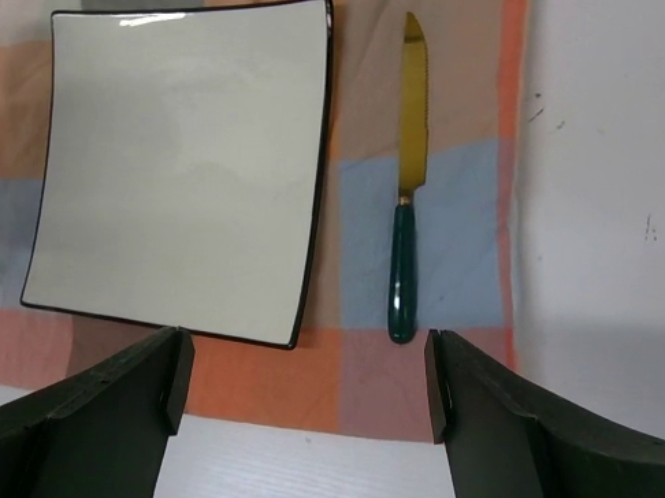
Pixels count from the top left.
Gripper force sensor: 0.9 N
> Quick one: depth of the green handle @ x=405, y=222? I need it in cm. Answer in a sentence.
The green handle @ x=405, y=222 sits about 31 cm away.
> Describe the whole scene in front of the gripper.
A white square plate with a dark rim sits on a checked cloth in orange, brown and blue-grey. To its right lies a knife with a gold-coloured blade and a dark green handle. The cloth is on a white surface, and two dark gripper fingers show at the bottom corners.
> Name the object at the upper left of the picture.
It is a white square plate with a dark rim.
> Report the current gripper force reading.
0.9 N
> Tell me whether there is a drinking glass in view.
No, there isn't.
